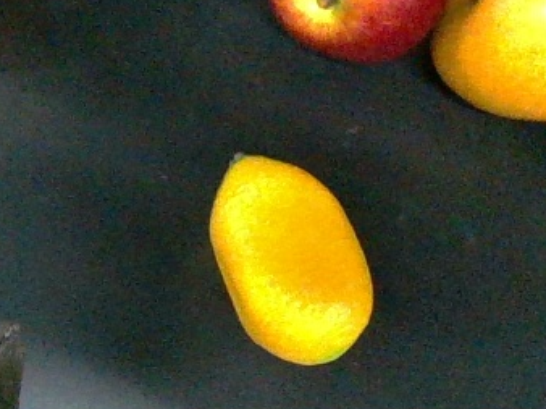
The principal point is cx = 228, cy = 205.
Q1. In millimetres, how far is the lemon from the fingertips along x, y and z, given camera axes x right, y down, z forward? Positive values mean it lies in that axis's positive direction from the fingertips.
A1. [13, -3, 114]

